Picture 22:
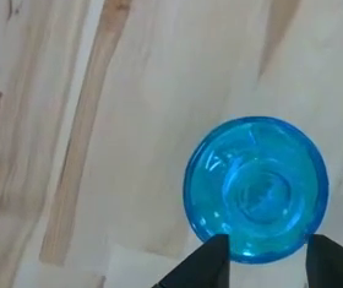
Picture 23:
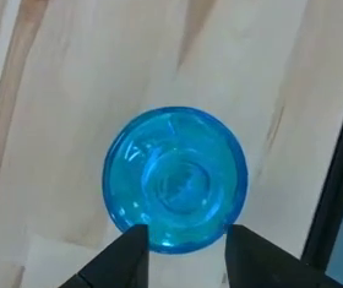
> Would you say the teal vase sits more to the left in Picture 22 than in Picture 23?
no
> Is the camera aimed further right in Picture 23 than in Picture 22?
yes
